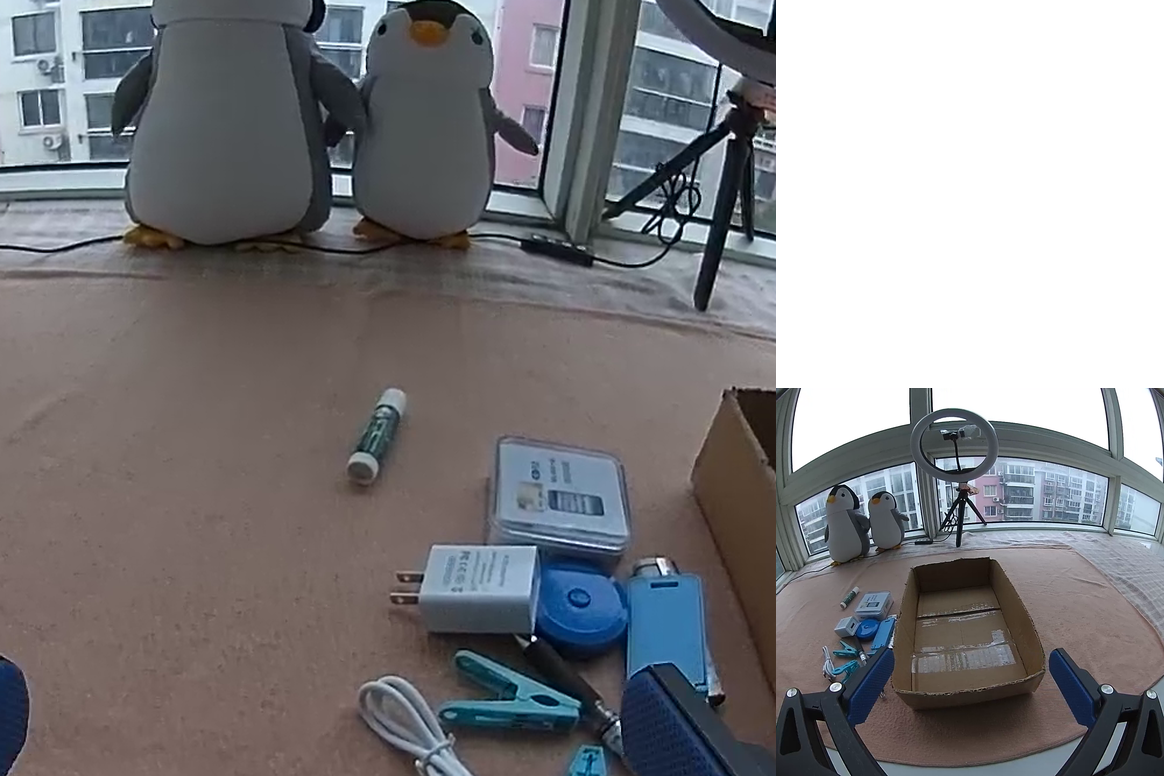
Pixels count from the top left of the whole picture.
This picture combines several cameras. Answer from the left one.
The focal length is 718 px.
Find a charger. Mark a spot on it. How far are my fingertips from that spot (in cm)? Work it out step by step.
Where the fingertips would meet: at (325, 634), depth: about 13.1 cm
Charger: at (476, 588), depth: about 28.5 cm
Forward = object depth - fingertip depth = 28.5 - 13.1 = 15.4 cm
Right of the fingertips: about 6.1 cm
Down from the fingertips: about 2.2 cm
Total distance = sqrt(forward^2 + right^2 + down^2) = sqrt(15.4^2 + 6.1^2 + 2.2^2) = 16.7 cm
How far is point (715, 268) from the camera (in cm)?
55.4
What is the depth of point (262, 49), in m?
0.499
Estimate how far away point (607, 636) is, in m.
0.284
